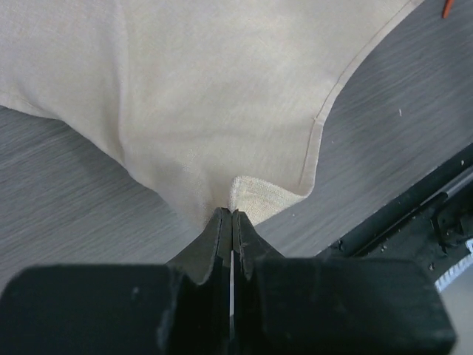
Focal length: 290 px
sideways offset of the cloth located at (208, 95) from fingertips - 0.9 inches left.
